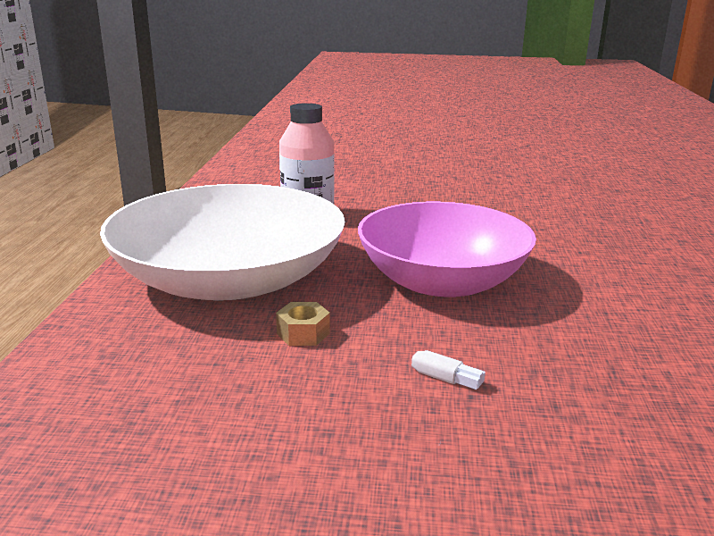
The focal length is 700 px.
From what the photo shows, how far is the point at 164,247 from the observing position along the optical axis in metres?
0.591

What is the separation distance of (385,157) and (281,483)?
60.7cm

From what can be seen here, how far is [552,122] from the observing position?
109.5cm

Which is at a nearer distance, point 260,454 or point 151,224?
point 260,454

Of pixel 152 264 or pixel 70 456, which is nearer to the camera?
pixel 70 456

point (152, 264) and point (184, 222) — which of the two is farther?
point (184, 222)

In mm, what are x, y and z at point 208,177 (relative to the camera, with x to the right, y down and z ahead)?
(-173, -106, 813)

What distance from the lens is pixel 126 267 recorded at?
1.623 feet

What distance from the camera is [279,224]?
623 mm

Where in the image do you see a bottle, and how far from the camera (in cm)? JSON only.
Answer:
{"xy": [307, 153], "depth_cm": 64.7}

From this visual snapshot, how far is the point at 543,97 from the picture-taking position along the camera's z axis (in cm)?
127.8

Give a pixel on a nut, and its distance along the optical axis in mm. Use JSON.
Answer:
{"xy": [303, 329], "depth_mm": 467}

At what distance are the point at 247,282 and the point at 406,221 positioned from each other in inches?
7.12

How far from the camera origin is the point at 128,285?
1.815 feet

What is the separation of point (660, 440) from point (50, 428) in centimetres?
33.9

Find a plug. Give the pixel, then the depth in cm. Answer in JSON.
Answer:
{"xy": [447, 369], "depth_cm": 43.0}

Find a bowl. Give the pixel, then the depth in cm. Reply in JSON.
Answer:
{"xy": [223, 238], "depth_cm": 62.0}

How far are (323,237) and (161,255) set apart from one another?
0.136m

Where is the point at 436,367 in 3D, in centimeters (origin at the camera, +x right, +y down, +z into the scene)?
(5.0, 6.2, 43.4)

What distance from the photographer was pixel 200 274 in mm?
469

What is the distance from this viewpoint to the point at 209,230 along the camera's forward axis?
2.040 feet
